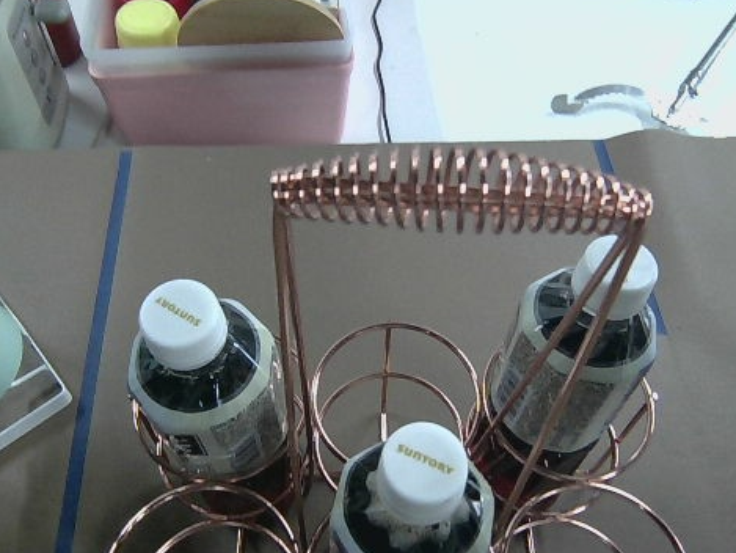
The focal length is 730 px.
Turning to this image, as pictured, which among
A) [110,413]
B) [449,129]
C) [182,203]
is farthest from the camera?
[449,129]

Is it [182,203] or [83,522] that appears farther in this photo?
[182,203]

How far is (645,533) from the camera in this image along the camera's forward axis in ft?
1.45

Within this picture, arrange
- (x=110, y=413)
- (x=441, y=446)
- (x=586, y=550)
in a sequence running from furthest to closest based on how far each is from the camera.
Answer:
(x=110, y=413) > (x=586, y=550) > (x=441, y=446)

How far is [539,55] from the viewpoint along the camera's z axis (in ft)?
2.83

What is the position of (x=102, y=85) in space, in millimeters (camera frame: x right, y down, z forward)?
(-237, -170, 665)

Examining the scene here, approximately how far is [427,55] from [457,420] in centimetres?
51.6

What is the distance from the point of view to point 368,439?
0.47 m

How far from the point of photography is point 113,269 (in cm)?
54.3

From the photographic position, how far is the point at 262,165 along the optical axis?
60.8 cm

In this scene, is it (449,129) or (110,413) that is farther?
(449,129)

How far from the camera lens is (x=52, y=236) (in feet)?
1.83

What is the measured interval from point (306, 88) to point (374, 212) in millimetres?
551

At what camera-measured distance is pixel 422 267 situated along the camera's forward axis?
0.55 metres

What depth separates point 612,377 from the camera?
0.31 meters

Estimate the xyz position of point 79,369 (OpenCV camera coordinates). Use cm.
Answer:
(-19.6, 6.4, 49.6)

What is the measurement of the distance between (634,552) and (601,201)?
0.34m

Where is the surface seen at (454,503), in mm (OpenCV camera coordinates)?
(29, 77, 243)

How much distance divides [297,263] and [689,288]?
29.8 cm

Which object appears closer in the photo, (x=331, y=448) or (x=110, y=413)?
(x=331, y=448)

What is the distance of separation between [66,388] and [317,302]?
18.0cm

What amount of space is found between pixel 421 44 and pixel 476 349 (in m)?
0.48

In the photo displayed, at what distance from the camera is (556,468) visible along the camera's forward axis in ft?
1.26
